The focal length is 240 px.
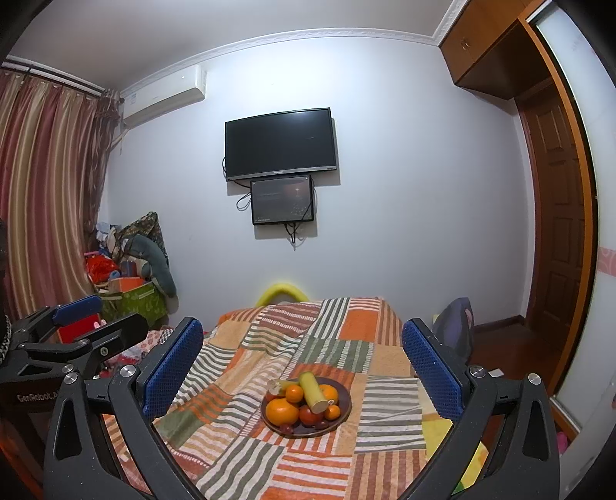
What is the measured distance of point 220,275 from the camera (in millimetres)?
1445

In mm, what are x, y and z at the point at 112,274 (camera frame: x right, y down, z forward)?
(-1208, 124, 1170)

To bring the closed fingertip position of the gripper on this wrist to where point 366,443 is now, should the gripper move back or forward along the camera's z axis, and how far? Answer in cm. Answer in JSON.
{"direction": "forward", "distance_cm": 15.4}

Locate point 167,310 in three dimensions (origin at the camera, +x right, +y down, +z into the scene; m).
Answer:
(-0.985, 0.409, 1.523)

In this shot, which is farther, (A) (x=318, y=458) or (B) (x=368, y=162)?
(B) (x=368, y=162)

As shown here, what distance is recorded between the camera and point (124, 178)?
1.438 meters

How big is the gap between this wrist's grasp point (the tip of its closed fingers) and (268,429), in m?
0.345

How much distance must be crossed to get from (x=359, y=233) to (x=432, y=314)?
722 millimetres

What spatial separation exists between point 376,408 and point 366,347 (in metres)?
0.216

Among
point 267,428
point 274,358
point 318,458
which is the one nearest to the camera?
point 318,458

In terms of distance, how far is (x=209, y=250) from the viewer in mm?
1431

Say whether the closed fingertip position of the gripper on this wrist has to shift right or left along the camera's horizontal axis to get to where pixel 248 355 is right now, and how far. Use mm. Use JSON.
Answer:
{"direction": "left", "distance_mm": 140}

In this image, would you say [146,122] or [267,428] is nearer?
[267,428]

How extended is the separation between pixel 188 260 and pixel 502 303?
228.8cm

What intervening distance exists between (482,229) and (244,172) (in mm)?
1544

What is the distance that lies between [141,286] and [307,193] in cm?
117.9

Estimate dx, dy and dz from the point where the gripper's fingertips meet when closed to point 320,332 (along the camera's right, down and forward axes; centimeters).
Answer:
(5.3, 18.5, 52.7)

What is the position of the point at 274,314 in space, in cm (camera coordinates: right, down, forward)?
(-8.5, 18.8, 74.1)

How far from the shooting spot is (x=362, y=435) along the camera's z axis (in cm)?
30.2

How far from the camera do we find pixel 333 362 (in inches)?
20.75

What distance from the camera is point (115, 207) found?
1474 mm

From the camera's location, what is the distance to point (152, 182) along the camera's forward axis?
4.651 feet

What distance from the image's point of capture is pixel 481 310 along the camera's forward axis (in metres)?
1.303

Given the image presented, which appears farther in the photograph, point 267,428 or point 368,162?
point 368,162

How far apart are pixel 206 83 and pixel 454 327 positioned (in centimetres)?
230.0

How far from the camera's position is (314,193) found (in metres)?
1.315

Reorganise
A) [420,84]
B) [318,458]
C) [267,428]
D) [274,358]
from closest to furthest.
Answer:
[318,458]
[267,428]
[274,358]
[420,84]
